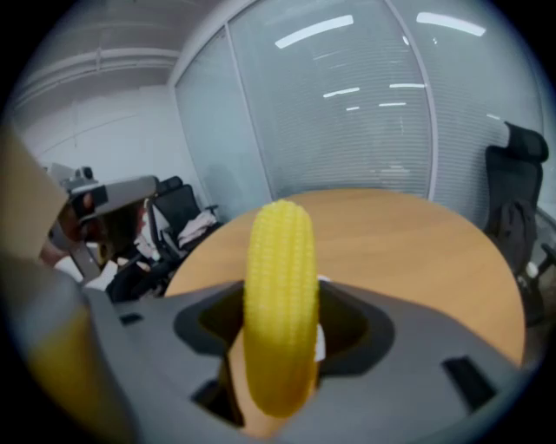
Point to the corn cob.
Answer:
(280, 304)

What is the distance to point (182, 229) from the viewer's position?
1.373 m

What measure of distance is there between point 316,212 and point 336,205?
0.101 m

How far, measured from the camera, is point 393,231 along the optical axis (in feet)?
0.982

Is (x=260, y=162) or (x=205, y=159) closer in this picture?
(x=260, y=162)

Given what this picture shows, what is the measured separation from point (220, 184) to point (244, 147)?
580 millimetres

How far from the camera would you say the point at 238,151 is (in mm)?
1011

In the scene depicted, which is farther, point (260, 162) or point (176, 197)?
point (176, 197)

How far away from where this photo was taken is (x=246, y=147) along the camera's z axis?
0.956m

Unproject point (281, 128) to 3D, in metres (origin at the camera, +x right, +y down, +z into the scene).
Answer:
(0.013, -0.588, 0.747)

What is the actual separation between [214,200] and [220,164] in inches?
22.51

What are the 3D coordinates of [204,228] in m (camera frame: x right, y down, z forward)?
(-0.831, 0.099, 1.329)

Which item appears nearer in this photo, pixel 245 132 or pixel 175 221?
pixel 245 132

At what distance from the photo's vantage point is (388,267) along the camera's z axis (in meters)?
0.210

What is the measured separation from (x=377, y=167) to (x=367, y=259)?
597 millimetres

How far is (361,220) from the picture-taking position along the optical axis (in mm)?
386

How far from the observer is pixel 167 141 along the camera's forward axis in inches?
46.68

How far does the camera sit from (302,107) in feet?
2.028
